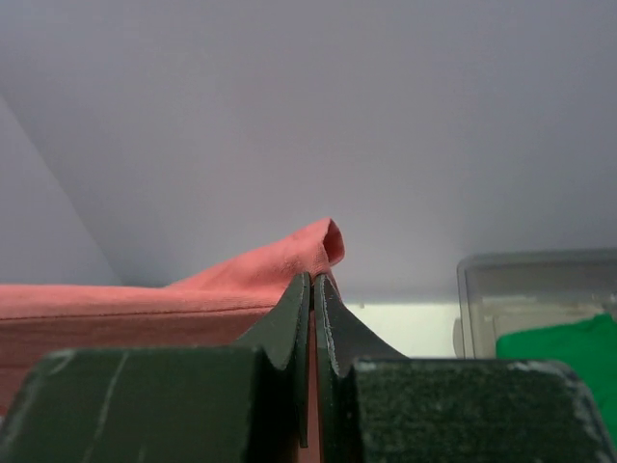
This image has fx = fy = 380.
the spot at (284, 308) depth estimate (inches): 4.2
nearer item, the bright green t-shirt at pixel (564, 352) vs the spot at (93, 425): spot at (93, 425)
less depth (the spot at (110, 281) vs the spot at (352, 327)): spot at (352, 327)
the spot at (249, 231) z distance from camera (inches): 32.6
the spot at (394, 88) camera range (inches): 23.2
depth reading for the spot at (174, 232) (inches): 34.9
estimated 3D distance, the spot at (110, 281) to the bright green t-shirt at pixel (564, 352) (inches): 41.5
